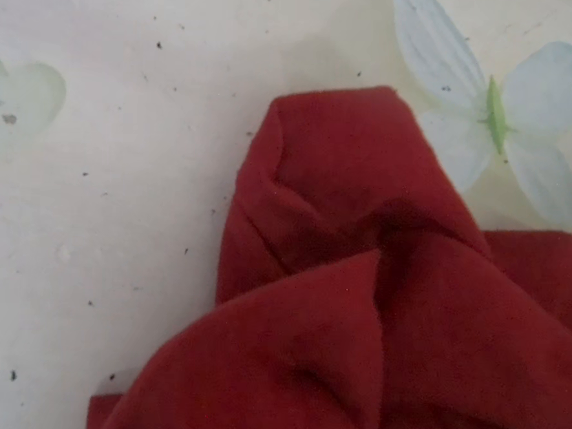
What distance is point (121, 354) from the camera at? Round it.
Roughly 12 centimeters
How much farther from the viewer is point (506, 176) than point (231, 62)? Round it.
Roughly 5 centimeters
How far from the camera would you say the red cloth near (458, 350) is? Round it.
Roughly 12 centimeters
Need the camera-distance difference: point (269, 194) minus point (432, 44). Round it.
Roughly -7 centimeters
